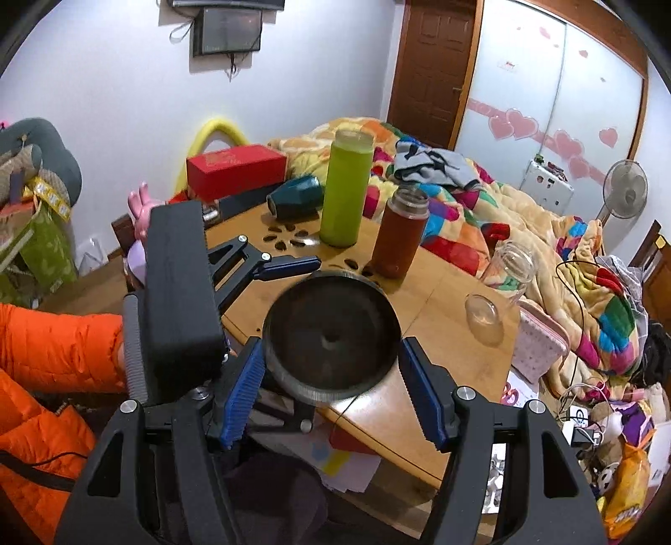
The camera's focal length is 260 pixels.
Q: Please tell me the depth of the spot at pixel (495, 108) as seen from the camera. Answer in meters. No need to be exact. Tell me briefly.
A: 1.4 m, roughly.
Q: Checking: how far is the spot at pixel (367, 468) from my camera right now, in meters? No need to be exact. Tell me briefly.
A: The spot at pixel (367, 468) sits about 0.3 m away.
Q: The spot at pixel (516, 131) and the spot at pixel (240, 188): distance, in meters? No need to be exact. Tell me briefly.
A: My estimate is 2.1 m.
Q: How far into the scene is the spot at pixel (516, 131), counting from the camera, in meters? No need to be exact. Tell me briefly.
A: Looks like 1.4 m.
